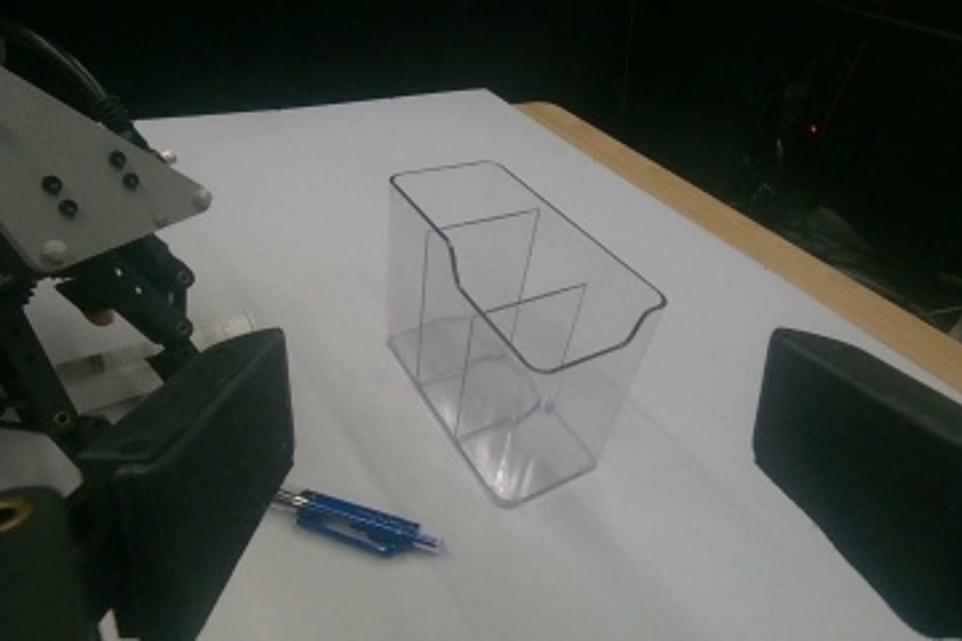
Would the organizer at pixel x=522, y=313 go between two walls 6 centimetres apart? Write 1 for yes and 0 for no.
0
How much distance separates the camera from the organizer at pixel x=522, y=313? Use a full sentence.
The camera is separated from the organizer at pixel x=522, y=313 by 0.243 metres.
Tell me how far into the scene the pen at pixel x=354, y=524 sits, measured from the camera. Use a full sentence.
Measured from the camera, the pen at pixel x=354, y=524 is 0.233 metres away.
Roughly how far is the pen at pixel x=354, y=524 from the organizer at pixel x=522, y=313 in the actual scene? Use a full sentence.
The distance of the pen at pixel x=354, y=524 from the organizer at pixel x=522, y=313 is about 0.110 metres.
